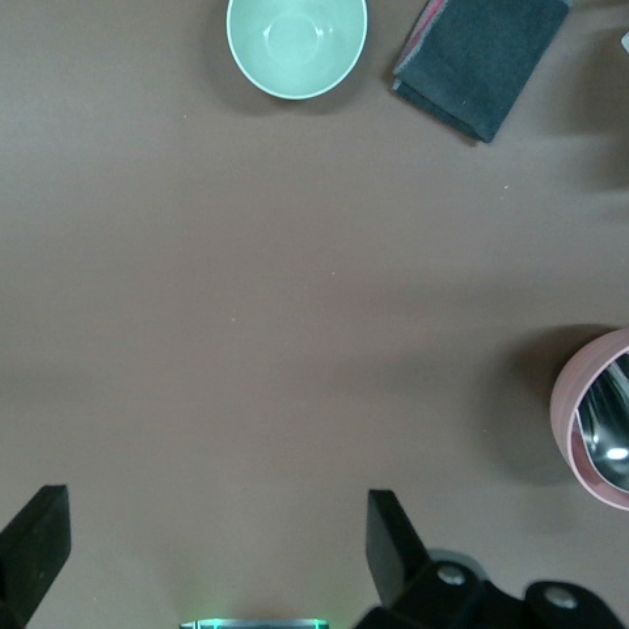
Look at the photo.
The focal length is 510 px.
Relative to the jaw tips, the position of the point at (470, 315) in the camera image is higher.
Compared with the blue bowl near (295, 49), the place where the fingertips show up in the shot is lower.
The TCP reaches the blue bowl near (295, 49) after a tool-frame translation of 5.1 cm right, 27.5 cm up and 34.9 cm forward.
